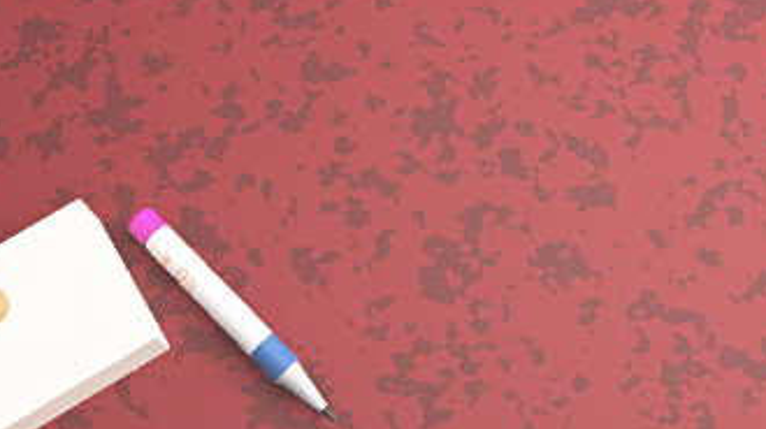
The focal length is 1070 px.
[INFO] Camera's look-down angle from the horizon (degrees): 76
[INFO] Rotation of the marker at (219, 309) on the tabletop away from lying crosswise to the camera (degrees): 44
